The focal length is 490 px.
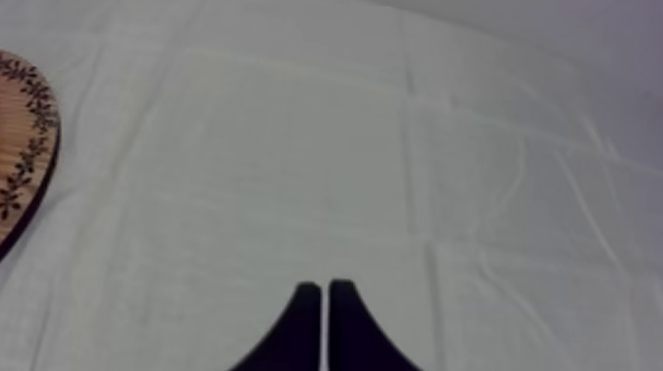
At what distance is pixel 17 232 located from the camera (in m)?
0.282

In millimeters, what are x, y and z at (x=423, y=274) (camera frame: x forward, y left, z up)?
(334, -64, -61)

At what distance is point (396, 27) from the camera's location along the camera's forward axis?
1.888 ft

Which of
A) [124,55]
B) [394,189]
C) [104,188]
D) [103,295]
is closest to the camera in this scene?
[103,295]

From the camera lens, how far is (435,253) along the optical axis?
348mm

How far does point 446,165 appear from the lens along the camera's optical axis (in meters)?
0.419

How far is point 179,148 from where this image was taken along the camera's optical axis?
368mm

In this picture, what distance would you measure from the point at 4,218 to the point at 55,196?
42 millimetres

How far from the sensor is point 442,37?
1.911 feet

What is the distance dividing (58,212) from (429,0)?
51.3cm

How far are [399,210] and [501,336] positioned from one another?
122 mm

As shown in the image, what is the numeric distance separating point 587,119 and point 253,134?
40.4 cm

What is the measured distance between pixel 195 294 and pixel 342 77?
27.4cm

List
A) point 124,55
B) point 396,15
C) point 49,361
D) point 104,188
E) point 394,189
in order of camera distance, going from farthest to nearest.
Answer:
1. point 396,15
2. point 124,55
3. point 394,189
4. point 104,188
5. point 49,361

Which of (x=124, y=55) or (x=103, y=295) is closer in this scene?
(x=103, y=295)

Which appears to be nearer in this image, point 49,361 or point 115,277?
point 49,361

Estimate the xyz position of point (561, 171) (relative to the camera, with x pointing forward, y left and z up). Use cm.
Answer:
(45.2, -22.8, 1.5)

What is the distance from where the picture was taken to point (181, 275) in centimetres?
29.2

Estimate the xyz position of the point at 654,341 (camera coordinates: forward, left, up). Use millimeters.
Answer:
(328, -267, -126)

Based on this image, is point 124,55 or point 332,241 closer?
point 332,241

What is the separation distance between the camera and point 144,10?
0.499 m

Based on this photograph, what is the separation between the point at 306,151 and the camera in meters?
0.394

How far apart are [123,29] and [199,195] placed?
24.9 centimetres
